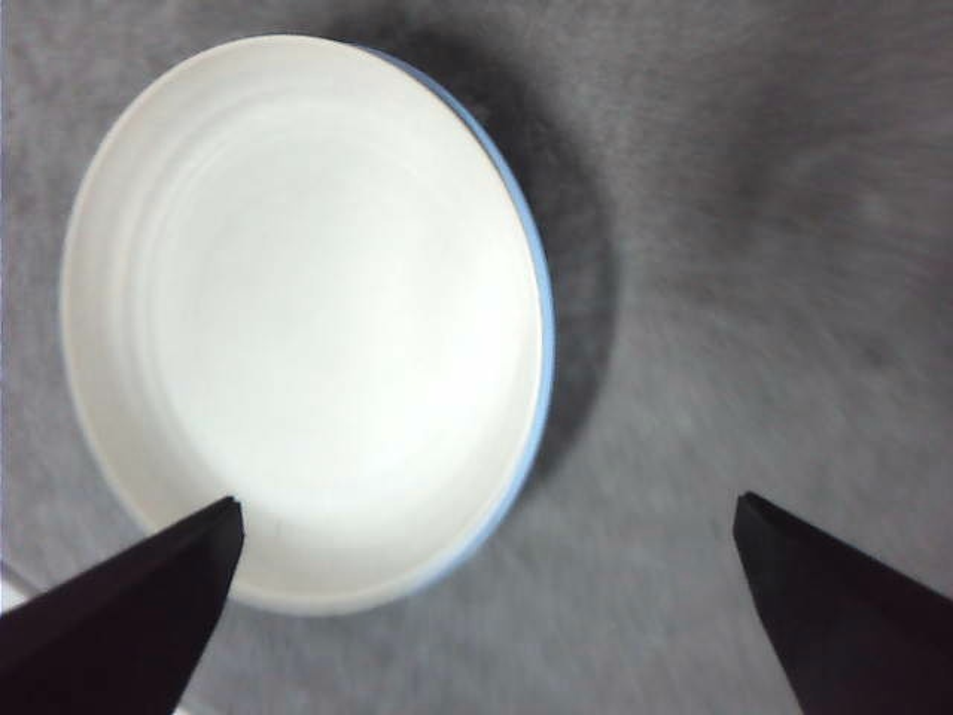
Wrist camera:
[request] Are my finger tips less than 40 centimetres off from the white plate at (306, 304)? True or false?
[reply] True
